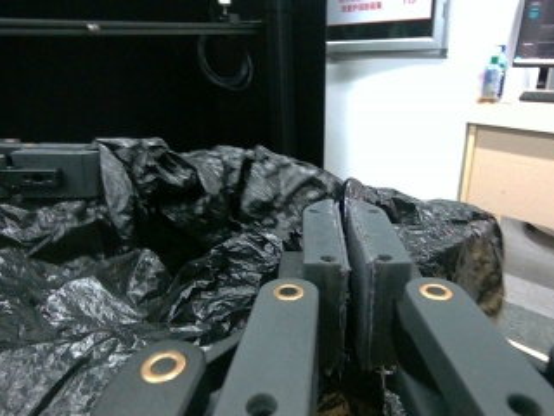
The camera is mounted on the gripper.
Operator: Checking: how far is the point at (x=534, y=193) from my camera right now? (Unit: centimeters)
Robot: roughly 129.0 centimeters
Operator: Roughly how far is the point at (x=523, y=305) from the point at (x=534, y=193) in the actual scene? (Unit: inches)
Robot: roughly 17.4 inches
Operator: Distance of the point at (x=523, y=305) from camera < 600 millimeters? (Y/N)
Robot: N
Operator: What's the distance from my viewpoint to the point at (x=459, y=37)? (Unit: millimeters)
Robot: roughly 1290 millimeters
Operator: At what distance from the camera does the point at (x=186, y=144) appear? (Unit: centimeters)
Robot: roughly 158.3 centimeters
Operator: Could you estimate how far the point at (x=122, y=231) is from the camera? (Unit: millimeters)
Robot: roughly 206 millimeters
